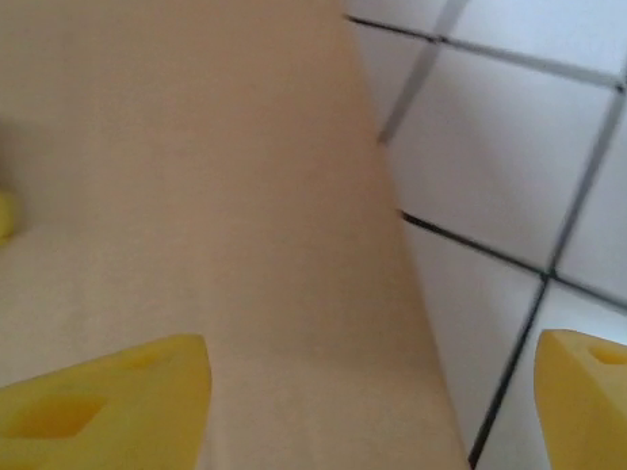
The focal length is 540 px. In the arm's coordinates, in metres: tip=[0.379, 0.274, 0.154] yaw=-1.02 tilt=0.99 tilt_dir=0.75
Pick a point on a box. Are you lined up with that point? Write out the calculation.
Box: at (169, 145)
Spot straight below the gripper: (476, 413)
Gap right in the image ~ -0.094 m
Gap up in the image ~ 0.091 m
Image right, in the arm's axes = (cos(yaw), sin(yaw)) = (cos(-1.02), sin(-1.02)) = (0.523, -0.852)
Image up, in the arm's axes = (-sin(yaw), cos(yaw)) = (0.852, 0.523)
Move = gap right * image right + gap up * image up = -0.094 * (0.523, -0.852) + 0.091 * (0.852, 0.523) = (0.028, 0.128) m
Goal = tip + move = (0.379, 0.274) + (0.028, 0.128) = (0.407, 0.402) m
Distance to move = sqrt(0.028**2 + 0.128**2) = 0.131 m
Lined up (within 0.02 m)? 0.131 >= 0.02, so no
